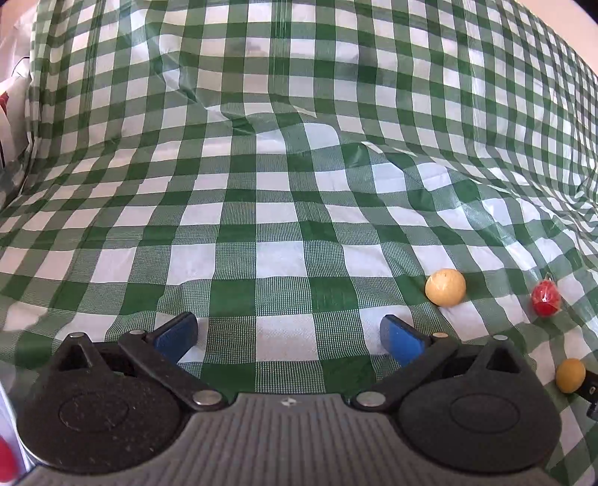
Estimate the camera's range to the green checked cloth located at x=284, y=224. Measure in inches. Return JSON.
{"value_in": 8.4}
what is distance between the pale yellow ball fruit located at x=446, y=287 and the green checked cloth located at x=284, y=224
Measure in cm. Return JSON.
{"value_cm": 12.6}
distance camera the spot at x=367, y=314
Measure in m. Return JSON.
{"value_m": 0.154}
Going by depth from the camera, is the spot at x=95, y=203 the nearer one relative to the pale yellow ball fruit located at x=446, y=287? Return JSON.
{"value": false}
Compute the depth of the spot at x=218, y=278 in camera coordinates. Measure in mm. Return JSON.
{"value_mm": 167}
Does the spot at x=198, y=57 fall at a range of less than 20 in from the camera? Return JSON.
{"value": true}
